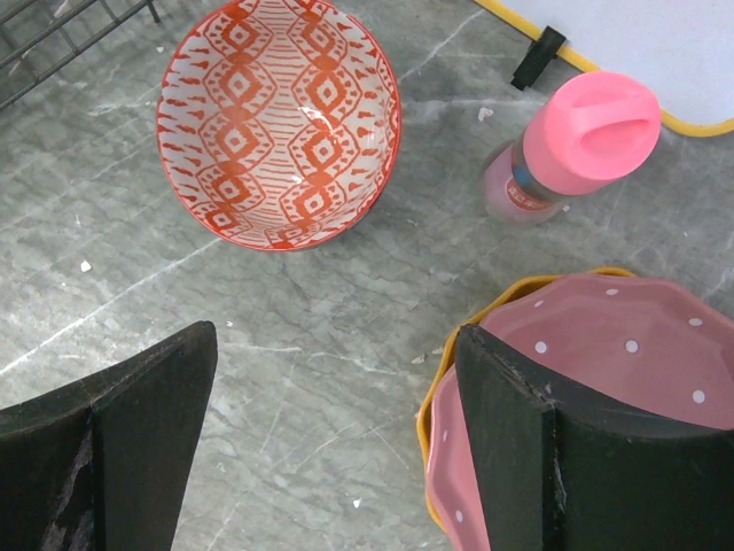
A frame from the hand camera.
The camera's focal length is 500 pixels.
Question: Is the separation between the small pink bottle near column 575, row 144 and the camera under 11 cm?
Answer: No

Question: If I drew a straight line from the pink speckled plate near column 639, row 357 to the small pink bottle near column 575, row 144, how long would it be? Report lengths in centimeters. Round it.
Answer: 16 cm

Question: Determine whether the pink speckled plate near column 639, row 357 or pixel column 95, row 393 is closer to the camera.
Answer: Pixel column 95, row 393

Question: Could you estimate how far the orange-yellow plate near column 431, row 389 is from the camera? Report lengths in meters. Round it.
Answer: 0.28 m

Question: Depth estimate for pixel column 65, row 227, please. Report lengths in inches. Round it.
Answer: 12 in

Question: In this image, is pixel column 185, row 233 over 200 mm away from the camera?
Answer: Yes

